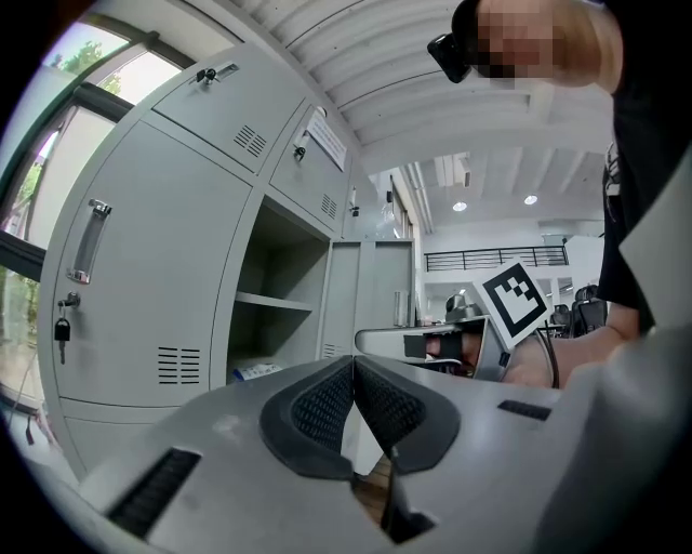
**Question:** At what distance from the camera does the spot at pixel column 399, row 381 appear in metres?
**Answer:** 0.07 metres

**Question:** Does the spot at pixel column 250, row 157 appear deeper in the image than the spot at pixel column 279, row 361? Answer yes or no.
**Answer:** No

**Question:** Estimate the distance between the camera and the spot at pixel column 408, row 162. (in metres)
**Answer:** 1.44 metres

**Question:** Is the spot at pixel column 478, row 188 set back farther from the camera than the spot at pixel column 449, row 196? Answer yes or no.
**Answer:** No

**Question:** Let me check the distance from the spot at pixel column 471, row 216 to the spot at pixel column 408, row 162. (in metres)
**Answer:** 5.84 metres

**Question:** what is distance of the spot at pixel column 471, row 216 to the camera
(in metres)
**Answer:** 5.29 metres

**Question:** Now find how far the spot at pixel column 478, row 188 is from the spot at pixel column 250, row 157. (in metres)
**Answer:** 6.42 metres

